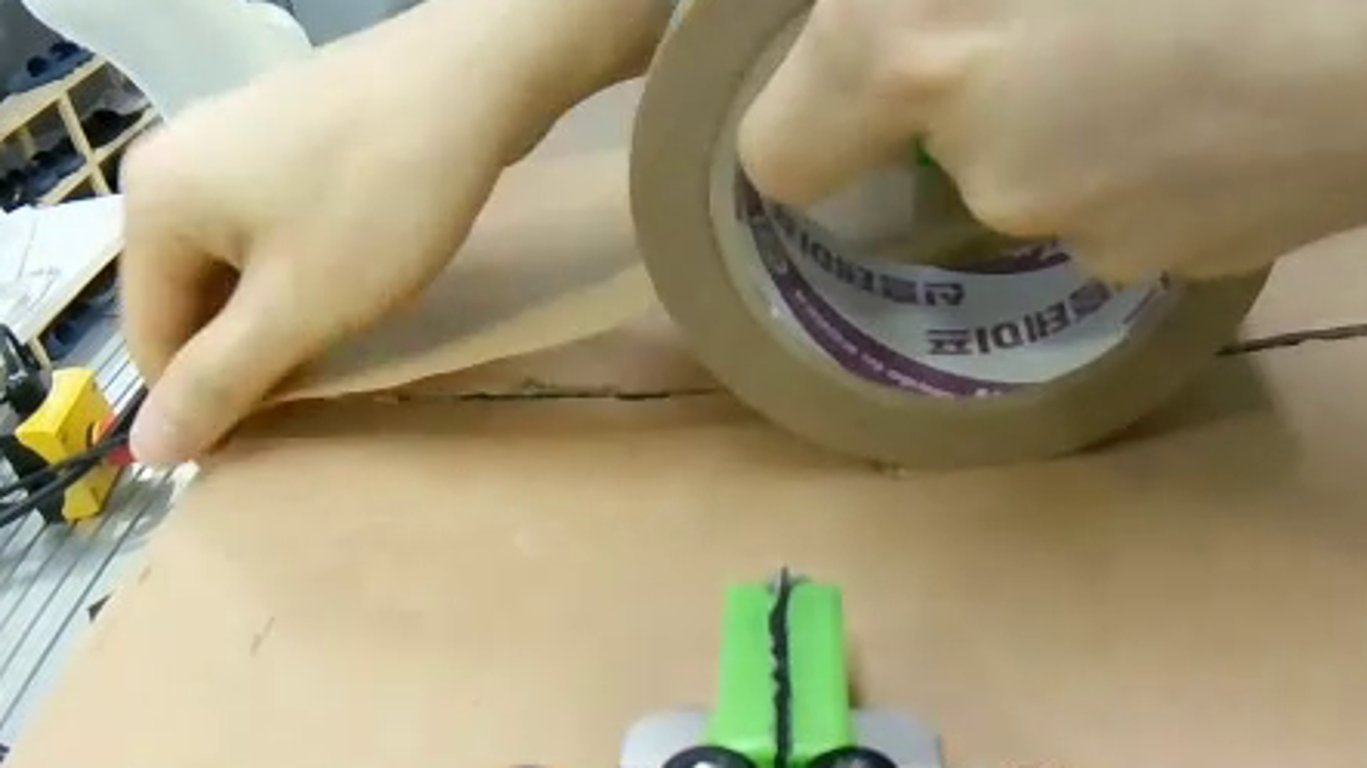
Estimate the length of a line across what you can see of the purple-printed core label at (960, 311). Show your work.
Physical size ~ 6.4 cm
Edge pixels: (764, 271), (1114, 344)
Size in pixels = sqrt((1114 - 764)**2 + (344 - 271)**2) = 358 px
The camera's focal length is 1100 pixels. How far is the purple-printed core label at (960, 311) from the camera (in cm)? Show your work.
Depth = focal length * physical size / size in pixels = 1100 * 6.4 / 358 = 19.7 cm
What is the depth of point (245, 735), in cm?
17.2
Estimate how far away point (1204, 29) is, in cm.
11.4
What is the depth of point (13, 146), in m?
2.621
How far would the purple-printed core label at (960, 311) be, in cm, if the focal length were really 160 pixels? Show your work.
Depth = focal length * physical size / size in pixels = 160 * 6.4 / 358 = 2.9 cm
